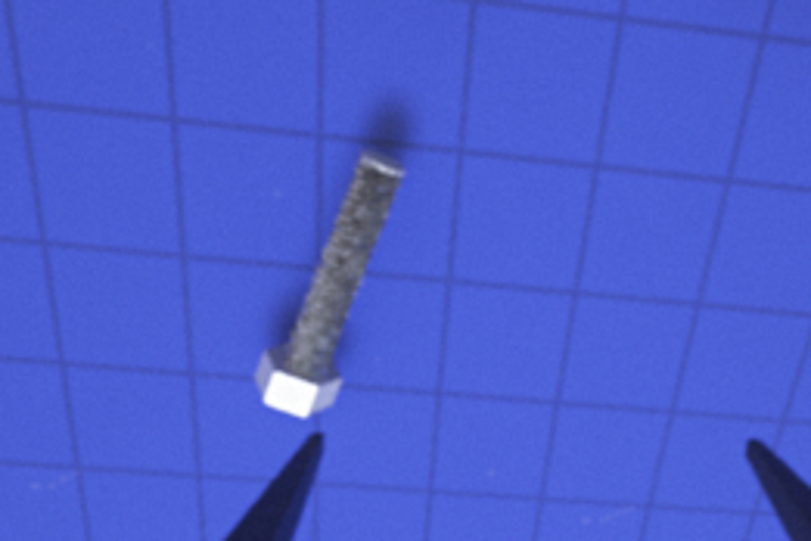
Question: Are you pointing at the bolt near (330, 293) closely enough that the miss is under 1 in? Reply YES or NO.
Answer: NO

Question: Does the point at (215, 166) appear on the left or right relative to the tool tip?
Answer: Easy: left.

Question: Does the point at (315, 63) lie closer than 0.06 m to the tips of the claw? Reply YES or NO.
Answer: NO

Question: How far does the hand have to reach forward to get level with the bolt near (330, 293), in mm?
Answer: About 60 mm.

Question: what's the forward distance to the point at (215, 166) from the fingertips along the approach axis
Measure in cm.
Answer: 7.3 cm ahead.

